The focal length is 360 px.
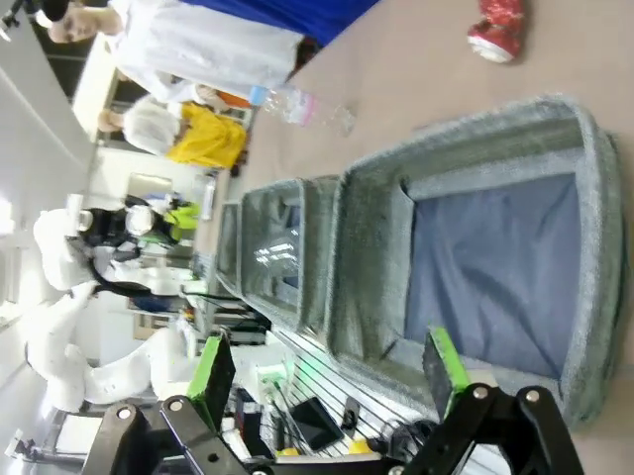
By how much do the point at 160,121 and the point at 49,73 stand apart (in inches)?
73.45

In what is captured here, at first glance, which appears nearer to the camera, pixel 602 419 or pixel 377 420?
pixel 602 419

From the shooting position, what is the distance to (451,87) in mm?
366

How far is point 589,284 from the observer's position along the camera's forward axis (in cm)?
14.6

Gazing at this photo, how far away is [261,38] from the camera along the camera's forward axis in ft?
3.46

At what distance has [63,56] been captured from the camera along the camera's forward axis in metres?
3.18

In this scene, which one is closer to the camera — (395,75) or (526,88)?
(526,88)

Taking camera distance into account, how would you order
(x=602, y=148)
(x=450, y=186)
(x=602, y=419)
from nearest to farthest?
1. (x=602, y=148)
2. (x=602, y=419)
3. (x=450, y=186)

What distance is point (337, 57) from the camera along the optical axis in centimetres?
65.1

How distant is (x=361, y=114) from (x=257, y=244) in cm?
34.7

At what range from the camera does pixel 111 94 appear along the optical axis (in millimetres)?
4759

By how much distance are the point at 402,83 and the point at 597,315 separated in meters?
0.41

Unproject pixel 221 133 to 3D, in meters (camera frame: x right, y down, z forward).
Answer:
(-0.705, -0.820, 2.463)

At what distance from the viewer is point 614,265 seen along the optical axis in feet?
0.52

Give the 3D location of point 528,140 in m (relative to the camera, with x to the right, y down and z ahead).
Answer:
(0.167, -0.084, 0.242)

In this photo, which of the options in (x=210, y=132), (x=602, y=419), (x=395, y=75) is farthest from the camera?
(x=210, y=132)

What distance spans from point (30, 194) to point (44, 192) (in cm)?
40.5

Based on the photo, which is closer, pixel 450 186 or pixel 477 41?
pixel 477 41

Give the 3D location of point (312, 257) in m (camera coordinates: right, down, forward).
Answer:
(-0.007, 0.017, 0.475)

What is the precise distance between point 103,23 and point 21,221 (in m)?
2.76

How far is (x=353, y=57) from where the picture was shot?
0.59 meters

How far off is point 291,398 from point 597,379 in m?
0.92

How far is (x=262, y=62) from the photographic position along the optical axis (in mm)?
1111
